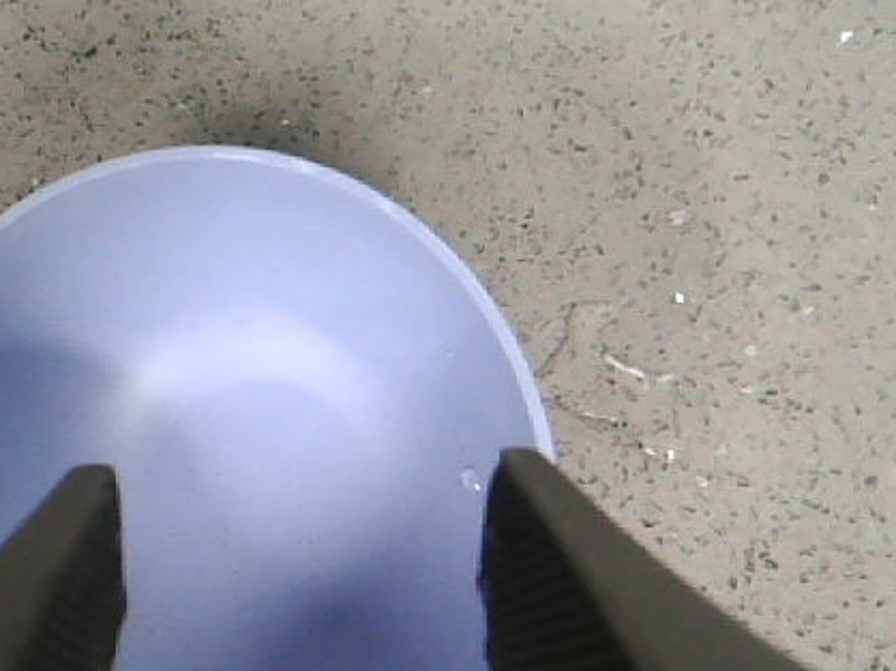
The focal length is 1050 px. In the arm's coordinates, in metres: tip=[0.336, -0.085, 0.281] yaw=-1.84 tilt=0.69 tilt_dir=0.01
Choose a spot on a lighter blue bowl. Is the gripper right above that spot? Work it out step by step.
Lighter blue bowl: pixel (228, 324)
Going straight down, the gripper lands at: (447, 548)
Offset right in the picture ~ -0.057 m
Offset up in the picture ~ 0.061 m
Picture right, in the arm's axes = (cos(yaw), sin(yaw)) = (cos(-1.84), sin(-1.84)) = (-0.266, -0.964)
Picture up, in the arm's axes = (-sin(yaw), cos(yaw)) = (0.964, -0.266)
Move = offset right * picture right + offset up * picture up = -0.057 * (-0.266, -0.964) + 0.061 * (0.964, -0.266) = (0.074, 0.039) m
Goal = tip + move = (0.336, -0.085) + (0.074, 0.039) = (0.410, -0.046) m
Length of the move = sqrt(0.074**2 + 0.039**2) = 0.084 m
Lined up (within 0.02 m)? 0.084 >= 0.02, so no
